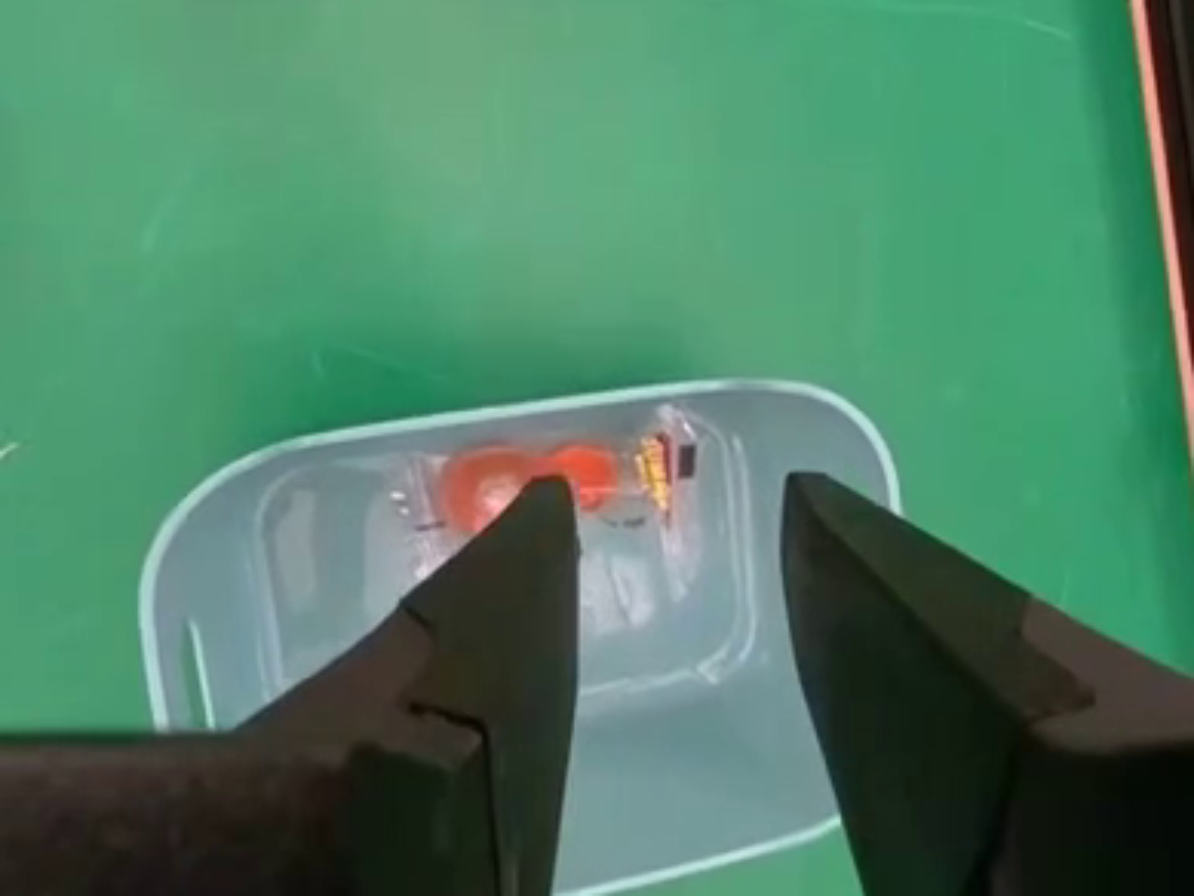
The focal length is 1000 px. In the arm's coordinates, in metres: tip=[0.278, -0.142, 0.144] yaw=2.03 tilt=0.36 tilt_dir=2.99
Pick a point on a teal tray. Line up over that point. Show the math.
Teal tray: pixel (213, 584)
Spot straight below the gripper: (513, 418)
Gap right in the picture ~ -0.064 m
Gap up in the picture ~ -0.034 m
Picture right, in the arm's axes = (cos(yaw), sin(yaw)) = (cos(2.03), sin(2.03)) = (-0.443, 0.896)
Picture up, in the arm's axes = (-sin(yaw), cos(yaw)) = (-0.896, -0.443)
Move = gap right * picture right + gap up * picture up = -0.064 * (-0.443, 0.896) + (-0.034) * (-0.896, -0.443) = (0.059, -0.042) m
New position = tip + move = (0.278, -0.142) + (0.059, -0.042) = (0.337, -0.184) m
Length of the move = sqrt(0.059**2 + (-0.042)**2) = 0.072 m
Already lined up (within 0.02 m)? 0.072 >= 0.02, so no
